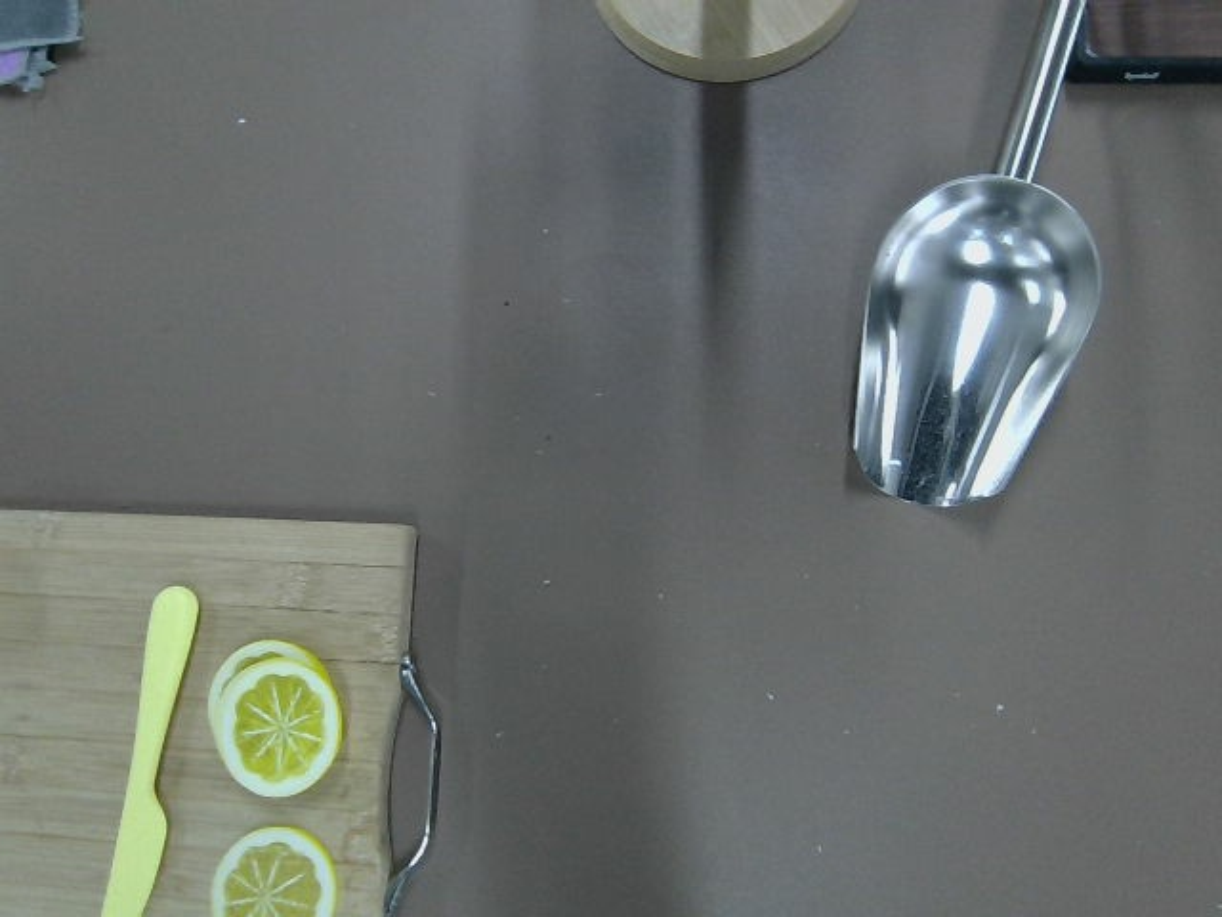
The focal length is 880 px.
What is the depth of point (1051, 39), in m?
0.397
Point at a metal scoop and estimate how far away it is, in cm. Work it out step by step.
Position in the image: (982, 304)
Opposite edges: (909, 208), (1097, 302)
Span in pixels = √((1097 − 909)² + (302 − 208)²) = 210 px
Real span ≈ 9.2 cm
Depth = focal length × real span ÷ span in pixels = 880 × 9.2 ÷ 210 = 38.6 cm
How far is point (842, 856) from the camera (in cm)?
39.8
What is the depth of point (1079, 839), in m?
0.390
